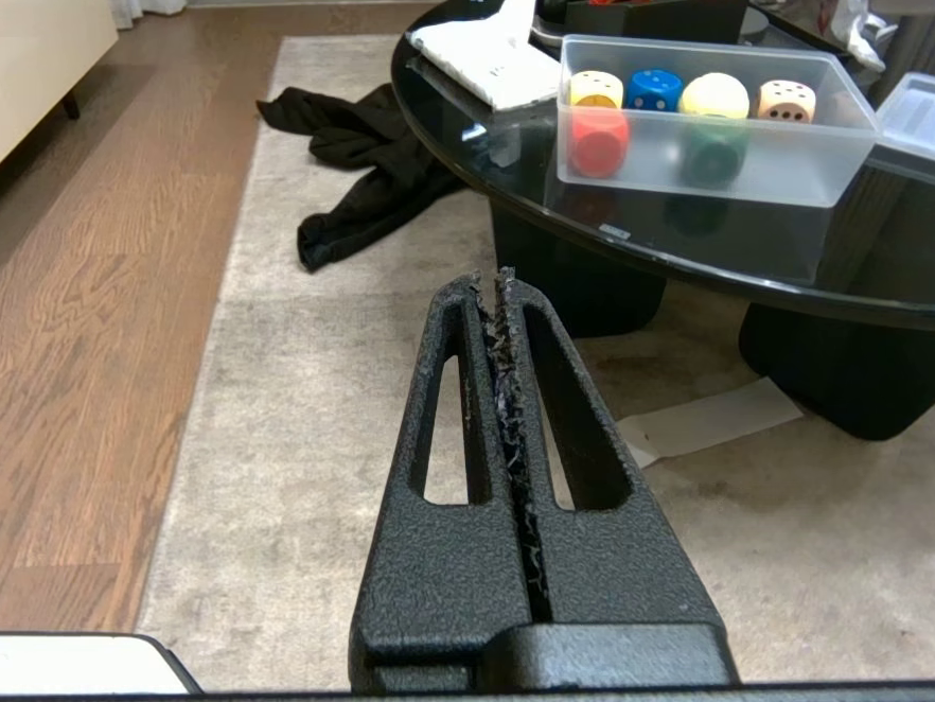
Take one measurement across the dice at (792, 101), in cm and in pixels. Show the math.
Actual span ≈ 4.8 cm
Edges: (760, 97), (815, 104)
Apparent span = √((815 − 760)² + (104 − 97)²) = 55 px
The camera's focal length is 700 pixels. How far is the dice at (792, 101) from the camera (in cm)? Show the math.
Distance from the camera = focal length × actual span ÷ apparent span = 700 × 4.8 ÷ 55 = 61.1 cm
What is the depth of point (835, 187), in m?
0.577
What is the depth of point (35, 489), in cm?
86.7
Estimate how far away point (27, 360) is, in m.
1.037
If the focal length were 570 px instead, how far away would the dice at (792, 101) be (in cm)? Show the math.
Distance from the camera = focal length × actual span ÷ apparent span = 570 × 4.8 ÷ 55 = 49.7 cm
